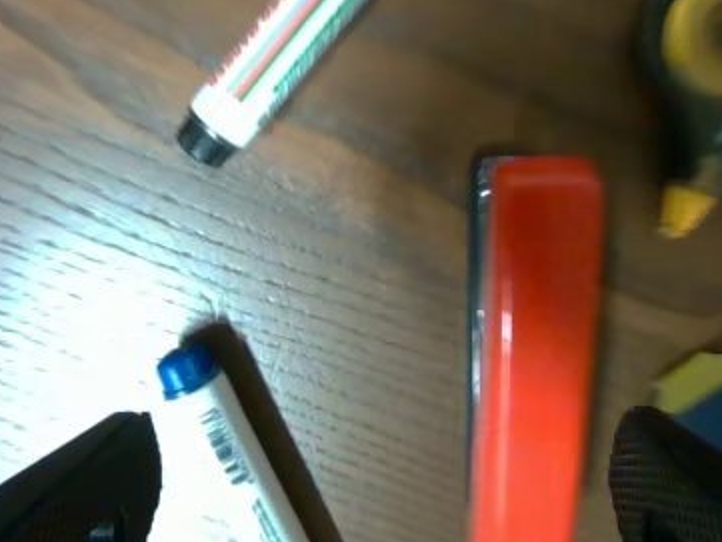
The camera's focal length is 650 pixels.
How far to the side of the end effector does the blue cap at (189, 369) lie (centimeters)? The side offset from the fingertips to the blue cap at (189, 369) works out to 4.6 centimeters left.
Would the gripper still be short of the blue cap at (189, 369) after advancing 3 centimeters in the direction it points? Write 1 for yes and 0 for no. 1
